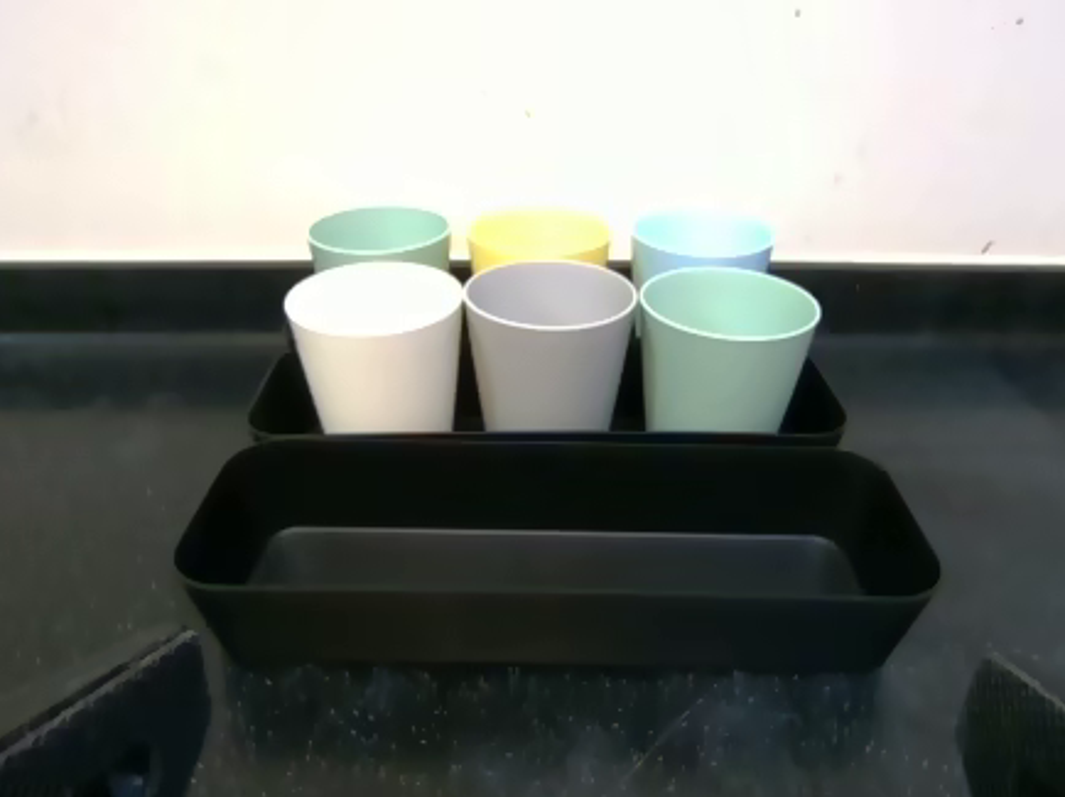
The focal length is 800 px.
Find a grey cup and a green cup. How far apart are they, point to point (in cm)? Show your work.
Grey cup: at (550, 307), depth ≈ 37.1 cm
Green cup: at (698, 342), depth ≈ 31.8 cm
Offset across the image ≈ 6.2 cm
Depth offset = 37.1 - 31.8 = 5.3 cm
Total distance = √(offset across the image² + depth offset²) = √(6.2² + 5.3²) = 8.2 cm
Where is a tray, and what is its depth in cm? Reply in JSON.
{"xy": [381, 550], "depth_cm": 33.8}
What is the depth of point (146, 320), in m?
0.506
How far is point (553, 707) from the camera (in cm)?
27.5
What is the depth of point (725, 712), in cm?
27.4
